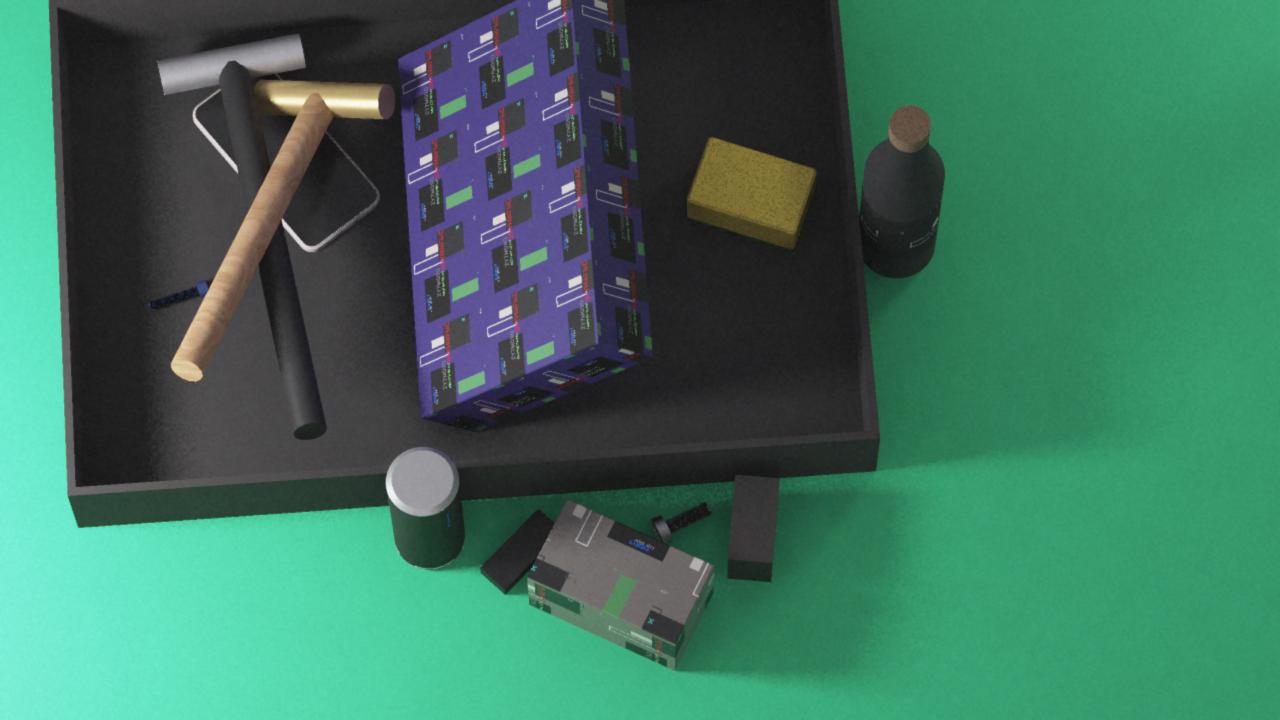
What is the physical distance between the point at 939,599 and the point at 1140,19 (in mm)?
500

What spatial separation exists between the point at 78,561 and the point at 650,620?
43.8 centimetres

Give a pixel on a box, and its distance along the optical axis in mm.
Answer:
(523, 209), 3831 mm

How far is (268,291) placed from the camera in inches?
152.11

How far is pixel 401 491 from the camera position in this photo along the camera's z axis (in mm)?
3751

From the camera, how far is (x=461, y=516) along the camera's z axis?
150.25 inches

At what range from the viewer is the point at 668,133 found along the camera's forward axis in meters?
3.989

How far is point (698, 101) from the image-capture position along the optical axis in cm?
399.9

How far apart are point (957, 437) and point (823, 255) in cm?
17.7

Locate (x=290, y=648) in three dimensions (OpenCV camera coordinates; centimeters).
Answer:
(-25.9, 21.4, 385.0)

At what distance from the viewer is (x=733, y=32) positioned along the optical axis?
13.185 feet

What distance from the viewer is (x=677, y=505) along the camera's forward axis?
3.888m

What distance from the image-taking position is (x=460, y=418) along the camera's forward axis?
12.706 ft

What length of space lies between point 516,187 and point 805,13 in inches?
12.55

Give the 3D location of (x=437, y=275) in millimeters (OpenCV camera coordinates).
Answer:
(-152, -63, 3886)
